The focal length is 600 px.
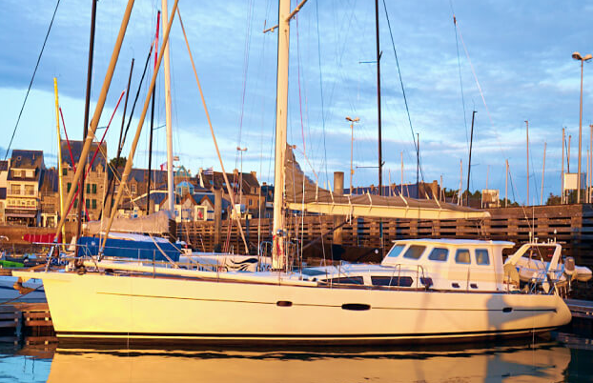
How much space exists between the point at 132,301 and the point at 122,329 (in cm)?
76

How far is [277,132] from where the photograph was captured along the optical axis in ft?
48.8

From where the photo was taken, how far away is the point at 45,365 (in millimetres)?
12160

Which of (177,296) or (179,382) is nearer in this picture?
(179,382)

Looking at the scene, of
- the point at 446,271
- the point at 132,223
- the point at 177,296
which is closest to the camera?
the point at 177,296

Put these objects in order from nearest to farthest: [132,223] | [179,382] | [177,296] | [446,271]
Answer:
1. [179,382]
2. [177,296]
3. [446,271]
4. [132,223]

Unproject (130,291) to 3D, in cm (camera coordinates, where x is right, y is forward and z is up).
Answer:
(-365, 1289, -219)

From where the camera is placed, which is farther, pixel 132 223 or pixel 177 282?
pixel 132 223

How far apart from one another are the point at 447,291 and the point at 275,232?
4.62 m

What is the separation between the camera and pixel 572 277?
1708cm

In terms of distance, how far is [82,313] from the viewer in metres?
13.0

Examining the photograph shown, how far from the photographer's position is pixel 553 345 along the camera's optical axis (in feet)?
54.2

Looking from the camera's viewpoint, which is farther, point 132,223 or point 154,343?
point 132,223

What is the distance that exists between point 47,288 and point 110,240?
3554mm

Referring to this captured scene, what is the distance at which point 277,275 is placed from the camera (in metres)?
14.2

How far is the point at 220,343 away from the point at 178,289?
68.0 inches

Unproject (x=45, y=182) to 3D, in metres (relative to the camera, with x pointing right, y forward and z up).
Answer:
(-33.30, 77.63, 1.20)

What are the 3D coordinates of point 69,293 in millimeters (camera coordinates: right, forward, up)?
(-5017, 12900, -2262)

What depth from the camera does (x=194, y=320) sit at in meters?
13.2

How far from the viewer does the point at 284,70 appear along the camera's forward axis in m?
14.7

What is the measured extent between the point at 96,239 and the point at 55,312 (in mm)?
3665

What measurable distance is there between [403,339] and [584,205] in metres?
10.5

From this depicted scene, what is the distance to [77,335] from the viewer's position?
517 inches
